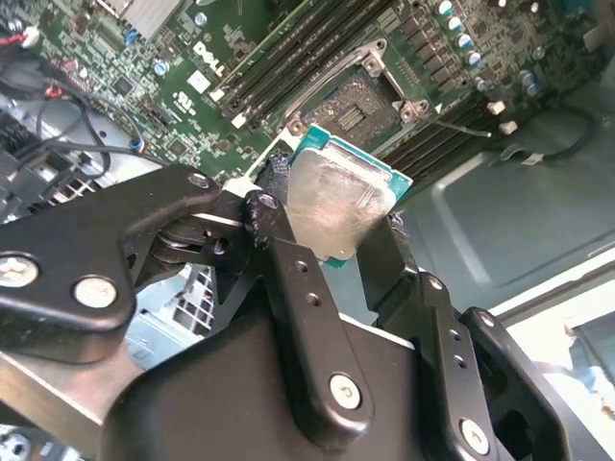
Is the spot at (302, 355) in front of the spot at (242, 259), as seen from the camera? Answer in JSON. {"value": true}
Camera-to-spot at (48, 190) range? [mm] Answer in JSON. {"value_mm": 248}
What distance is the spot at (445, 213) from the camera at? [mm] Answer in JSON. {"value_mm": 294}
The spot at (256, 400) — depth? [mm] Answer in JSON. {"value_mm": 61}
